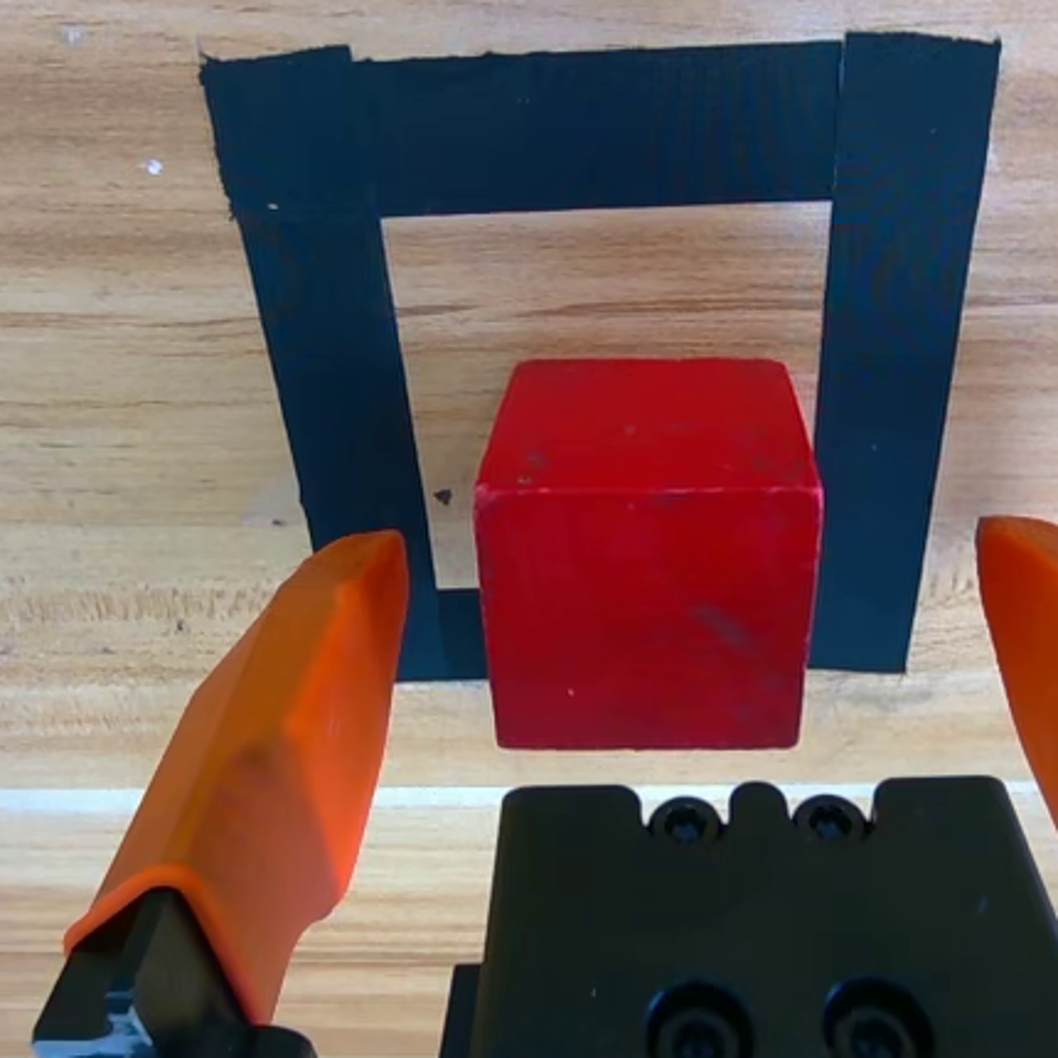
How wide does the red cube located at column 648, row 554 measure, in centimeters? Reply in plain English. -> The physical width of the red cube located at column 648, row 554 comes out to 3.8 cm.
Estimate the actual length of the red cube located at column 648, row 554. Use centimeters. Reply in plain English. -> From one end to the other, the red cube located at column 648, row 554 is roughly 5.4 cm.
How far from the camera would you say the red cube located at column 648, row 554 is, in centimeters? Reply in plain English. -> From the lens, the red cube located at column 648, row 554 is about 10.8 cm away.
